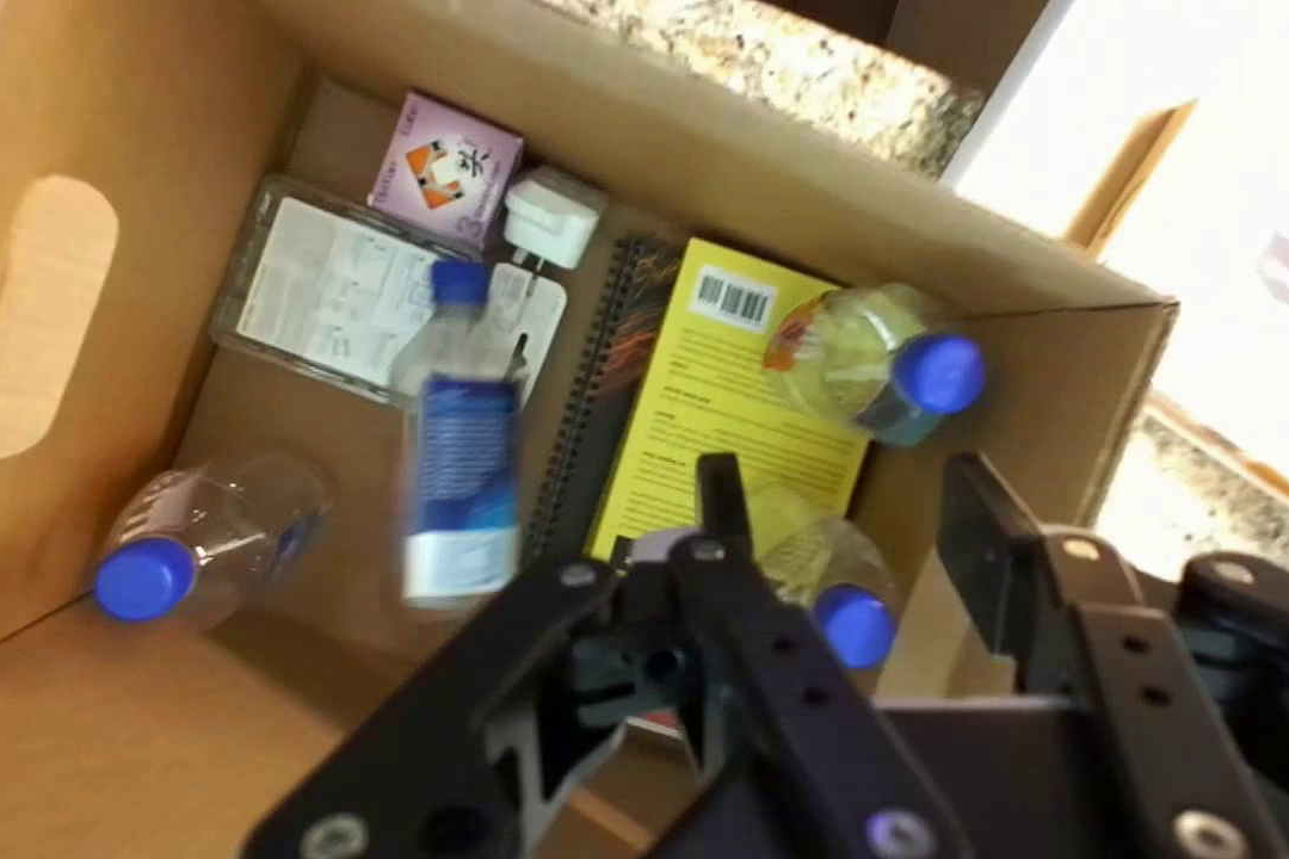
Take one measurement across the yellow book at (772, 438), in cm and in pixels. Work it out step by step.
Actual size ≈ 13.7 cm
Endpoints: (640, 395), (859, 467)
Size in pixels = √((859 - 640)² + (467 - 395)²) = 231 px
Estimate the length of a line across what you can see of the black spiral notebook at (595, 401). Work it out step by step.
Actual size ≈ 3.8 cm
Endpoints: (570, 393), (630, 412)
Size in pixels = √((630 - 570)² + (412 - 393)²) = 63 px
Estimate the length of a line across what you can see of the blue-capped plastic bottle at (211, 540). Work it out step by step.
Actual size ≈ 6.9 cm
Endpoints: (161, 473), (253, 595)
Size in pixels = √((253 - 161)² + (595 - 473)²) = 153 px
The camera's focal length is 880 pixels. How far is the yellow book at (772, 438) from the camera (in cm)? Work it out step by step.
Depth = focal length × actual size / size in pixels = 880 × 13.7 / 231 = 52.2 cm
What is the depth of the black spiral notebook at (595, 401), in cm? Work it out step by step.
Depth = focal length × actual size / size in pixels = 880 × 3.8 / 63 = 53.1 cm
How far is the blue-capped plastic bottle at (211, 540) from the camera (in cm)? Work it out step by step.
Depth = focal length × actual size / size in pixels = 880 × 6.9 / 153 = 39.7 cm
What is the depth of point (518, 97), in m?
0.381
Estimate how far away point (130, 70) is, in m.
0.321
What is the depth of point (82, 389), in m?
0.375
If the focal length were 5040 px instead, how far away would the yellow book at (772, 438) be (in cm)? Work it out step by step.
Depth = focal length × actual size / size in pixels = 5040 × 13.7 / 231 = 298.9 cm
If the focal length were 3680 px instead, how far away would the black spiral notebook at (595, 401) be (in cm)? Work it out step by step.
Depth = focal length × actual size / size in pixels = 3680 × 3.8 / 63 = 222.0 cm
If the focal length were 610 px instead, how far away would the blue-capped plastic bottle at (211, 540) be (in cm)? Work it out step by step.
Depth = focal length × actual size / size in pixels = 610 × 6.9 / 153 = 27.5 cm
